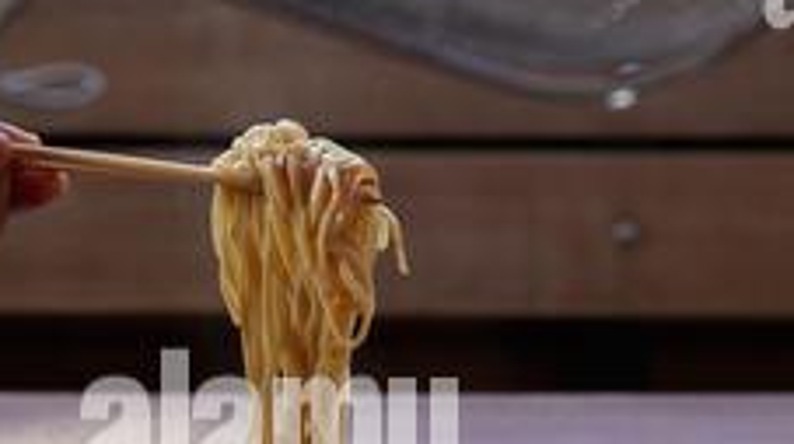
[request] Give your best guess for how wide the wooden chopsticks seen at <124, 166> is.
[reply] 0.7 cm.
